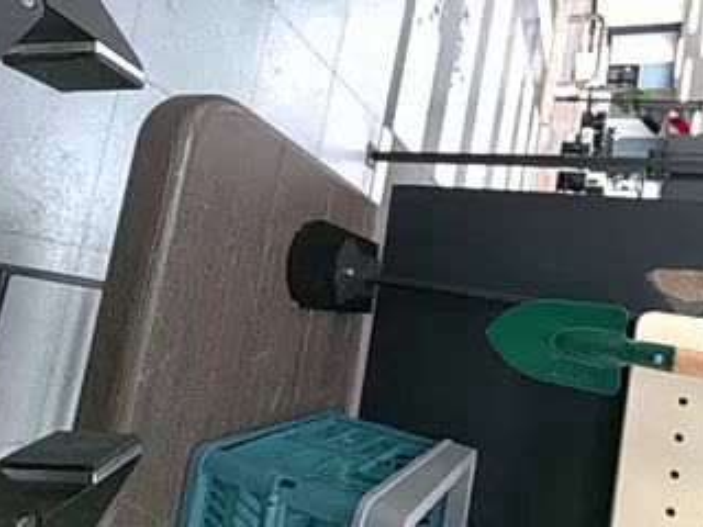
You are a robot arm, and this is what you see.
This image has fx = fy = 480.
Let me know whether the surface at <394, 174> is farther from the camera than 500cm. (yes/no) no
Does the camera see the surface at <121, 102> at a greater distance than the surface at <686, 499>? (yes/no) yes
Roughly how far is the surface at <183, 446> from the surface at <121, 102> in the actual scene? approximately 90.7cm
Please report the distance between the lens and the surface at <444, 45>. approximately 250.2cm
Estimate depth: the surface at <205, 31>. approximately 114.8cm
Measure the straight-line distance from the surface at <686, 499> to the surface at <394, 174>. approximately 190.7cm
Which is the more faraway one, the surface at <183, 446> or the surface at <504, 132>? the surface at <504, 132>
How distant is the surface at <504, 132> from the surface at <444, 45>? approximately 162.2cm
